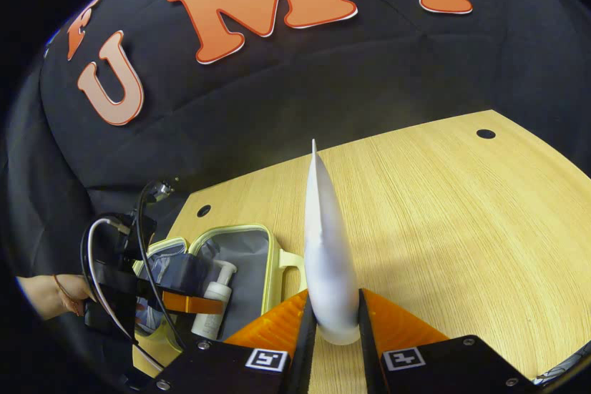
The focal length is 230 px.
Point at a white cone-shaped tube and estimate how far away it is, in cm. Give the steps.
Location: (328, 254)
Edges: (305, 247), (347, 239)
Apparent size = sqrt((347 - 305)**2 + (247 - 239)**2) = 43 px
Real size ~ 2.0 cm
Distance from the camera = focal length * real size / apparent size = 230 * 2.0 / 43 = 10.7 cm
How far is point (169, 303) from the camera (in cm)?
21.3
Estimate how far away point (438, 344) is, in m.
0.066
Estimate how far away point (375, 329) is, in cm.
9.1
